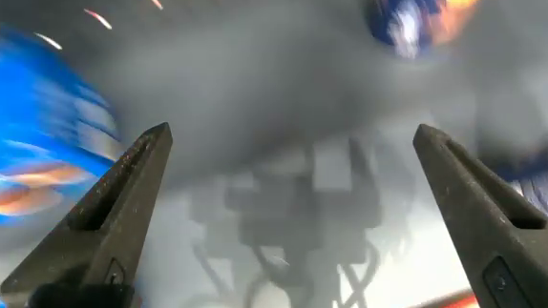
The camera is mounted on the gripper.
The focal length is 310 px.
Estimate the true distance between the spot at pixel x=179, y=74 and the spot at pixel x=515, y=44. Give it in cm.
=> Approx. 25.7 cm
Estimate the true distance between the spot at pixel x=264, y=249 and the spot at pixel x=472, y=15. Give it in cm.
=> Approx. 23.7 cm
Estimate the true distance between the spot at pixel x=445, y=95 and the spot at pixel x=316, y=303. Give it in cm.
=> Approx. 16.8 cm
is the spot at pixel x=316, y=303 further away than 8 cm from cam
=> Yes
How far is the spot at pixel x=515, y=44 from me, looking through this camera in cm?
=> Approx. 23.0 cm
